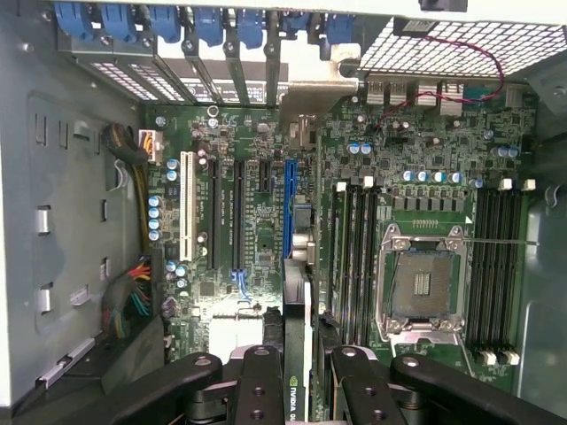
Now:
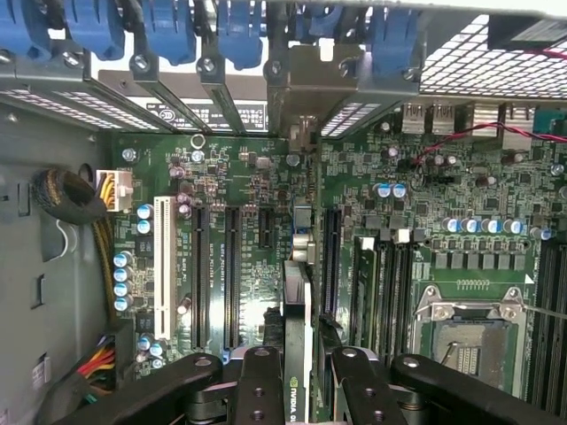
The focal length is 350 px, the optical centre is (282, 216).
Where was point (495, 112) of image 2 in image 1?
[434, 87]
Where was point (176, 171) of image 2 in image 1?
[196, 133]
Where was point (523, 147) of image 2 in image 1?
[455, 113]
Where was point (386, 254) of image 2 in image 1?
[357, 199]
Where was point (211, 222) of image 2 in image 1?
[222, 173]
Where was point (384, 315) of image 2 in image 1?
[356, 247]
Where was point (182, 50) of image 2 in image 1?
[216, 36]
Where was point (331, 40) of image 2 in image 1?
[305, 31]
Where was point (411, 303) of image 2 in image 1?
[377, 237]
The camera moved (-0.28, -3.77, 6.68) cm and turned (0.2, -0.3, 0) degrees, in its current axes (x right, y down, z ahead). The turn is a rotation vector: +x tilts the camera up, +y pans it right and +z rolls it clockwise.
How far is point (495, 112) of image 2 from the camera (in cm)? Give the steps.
Match in image 1: (434, 87)
Lens distortion: small
With the camera's turn undone = (434, 87) rotated by (-0.2, 0.3, 0) degrees = (436, 88)
Parallax in x = 436 − 495 = -59 px
Pixels from centre = 436 − 282 = 154 px
Depth = (focal length × move right − pixels from centre × move ahead) ÷ parallax = (350 × (-0.28) − 154 × 6.68) ÷ (-59) = (-98 − 1028.72) ÷ (-59) = -1126.72 ÷ (-59) = 19.1 cm
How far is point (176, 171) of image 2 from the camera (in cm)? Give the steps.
Match in image 1: (196, 133)
Lens distortion: small
With the camera's turn undone = (196, 133) rotated by (-0.2, 0.3, 0) degrees = (198, 134)
Parallax in y = 134 − 171 = -37 px
Pixels from centre = 134 − 216 = -82 px
Depth = (focal length × move down − pixels from centre × move ahead) ÷ parallax = (350 × (-3.77) − (-82) × 6.68) ÷ (-37) = (-1319.5 − (-547.76)) ÷ (-37) = -771.74 ÷ (-37) = 20.9 cm
